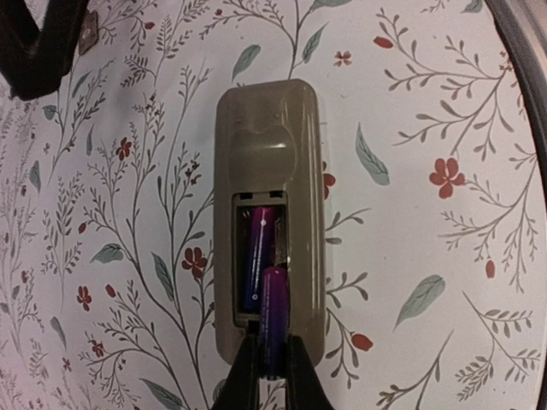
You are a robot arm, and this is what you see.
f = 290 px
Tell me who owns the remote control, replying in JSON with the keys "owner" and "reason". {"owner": null, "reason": "A photo can't show who owns it, so I can't tell."}
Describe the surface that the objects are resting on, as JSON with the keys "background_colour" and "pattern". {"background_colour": "white", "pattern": "red flowers, leaves and thin branching stems"}
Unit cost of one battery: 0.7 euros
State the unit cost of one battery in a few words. 0.7 euros
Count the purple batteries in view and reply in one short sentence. There are two purple batteries.
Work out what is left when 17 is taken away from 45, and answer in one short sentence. Taking 17 away from 45 leaves 28.
What's the camera's distance to the point at (217, 189)? Answer in inches. A rough figure will do. Just the number. 5
